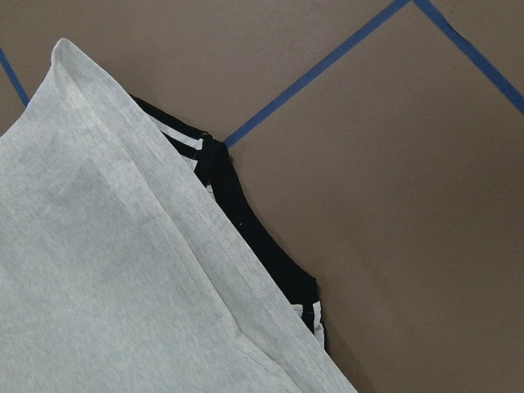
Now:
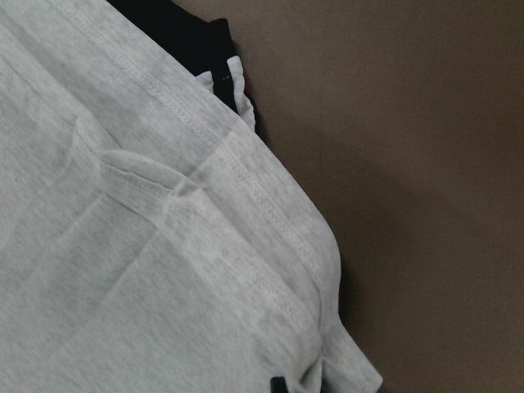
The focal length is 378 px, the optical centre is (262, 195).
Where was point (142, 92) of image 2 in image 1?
[261, 306]
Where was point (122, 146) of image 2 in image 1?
[242, 331]
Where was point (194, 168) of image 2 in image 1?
[284, 359]
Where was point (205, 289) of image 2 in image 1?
out of view
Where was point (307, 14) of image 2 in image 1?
[362, 283]
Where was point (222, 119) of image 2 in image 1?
[304, 335]
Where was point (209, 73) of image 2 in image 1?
[301, 305]
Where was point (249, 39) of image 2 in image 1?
[326, 288]
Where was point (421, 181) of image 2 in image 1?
out of view
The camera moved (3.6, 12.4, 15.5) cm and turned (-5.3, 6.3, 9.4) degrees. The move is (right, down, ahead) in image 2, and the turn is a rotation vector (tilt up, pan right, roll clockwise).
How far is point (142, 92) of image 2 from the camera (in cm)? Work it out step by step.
In image 1: (261, 306)
Lens distortion: small
With the camera's turn undone = (261, 306) rotated by (5.3, -6.3, -9.4) degrees = (235, 271)
Shift in y = 271 − 92 = 179 px
Pixels from centre = 271 − 195 = 76 px
Depth = (focal length × move down − pixels from centre × move ahead) ÷ shift = (378 × 12.4 − 76 × 15.5) ÷ 179 = (4687.2 − 1178) ÷ 179 = 3509.2 ÷ 179 = 19.6 cm
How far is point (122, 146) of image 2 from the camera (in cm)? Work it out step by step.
In image 1: (242, 331)
Lens distortion: small
With the camera's turn undone = (242, 331) rotated by (5.3, -6.3, -9.4) degrees = (221, 299)
Shift in y = 299 − 146 = 153 px
Pixels from centre = 299 − 195 = 104 px
Depth = (focal length × move down − pixels from centre × move ahead) ÷ shift = (378 × 12.4 − 104 × 15.5) ÷ 153 = (4687.2 − 1612) ÷ 153 = 3075.2 ÷ 153 = 20.1 cm
